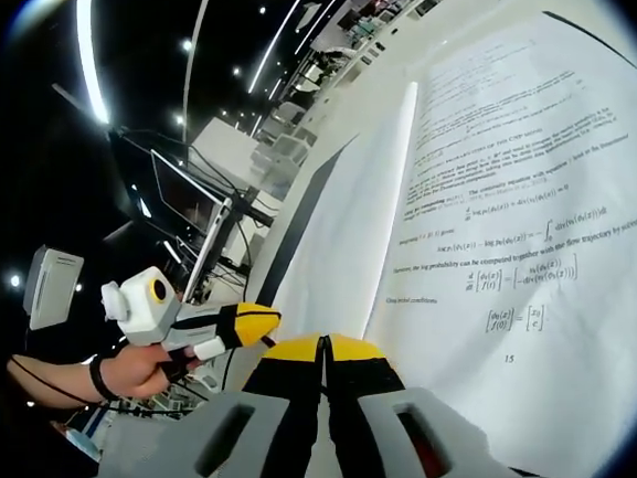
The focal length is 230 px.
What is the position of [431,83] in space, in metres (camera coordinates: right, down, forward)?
(0.113, -0.156, 0.176)

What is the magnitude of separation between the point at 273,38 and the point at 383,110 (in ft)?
16.773

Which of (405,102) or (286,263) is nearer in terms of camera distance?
(405,102)

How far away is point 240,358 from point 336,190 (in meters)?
0.273

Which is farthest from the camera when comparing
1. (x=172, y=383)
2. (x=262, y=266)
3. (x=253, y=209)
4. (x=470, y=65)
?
(x=253, y=209)

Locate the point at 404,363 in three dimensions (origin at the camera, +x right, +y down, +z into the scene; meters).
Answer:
(0.035, 0.051, 0.081)

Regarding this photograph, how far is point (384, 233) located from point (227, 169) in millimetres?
4474

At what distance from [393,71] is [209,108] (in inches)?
190.61

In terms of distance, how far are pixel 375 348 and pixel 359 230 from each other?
99mm

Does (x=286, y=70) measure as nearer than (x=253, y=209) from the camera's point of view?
No

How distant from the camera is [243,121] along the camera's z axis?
4.363 meters

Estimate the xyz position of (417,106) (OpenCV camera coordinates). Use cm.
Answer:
(9.4, -12.5, 18.1)

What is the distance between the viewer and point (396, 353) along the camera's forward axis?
87 mm

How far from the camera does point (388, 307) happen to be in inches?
4.24

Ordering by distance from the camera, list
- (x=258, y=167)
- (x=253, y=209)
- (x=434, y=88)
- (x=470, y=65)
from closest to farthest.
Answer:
(x=470, y=65)
(x=434, y=88)
(x=253, y=209)
(x=258, y=167)

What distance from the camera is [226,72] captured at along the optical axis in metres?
3.421

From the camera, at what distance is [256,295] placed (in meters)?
0.381

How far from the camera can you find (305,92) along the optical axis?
13.040ft

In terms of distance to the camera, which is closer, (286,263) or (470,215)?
(470,215)

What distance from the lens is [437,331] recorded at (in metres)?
0.076

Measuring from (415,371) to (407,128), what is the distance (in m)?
0.188

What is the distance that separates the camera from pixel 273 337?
0.226 m

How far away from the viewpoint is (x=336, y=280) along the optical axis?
0.561 feet
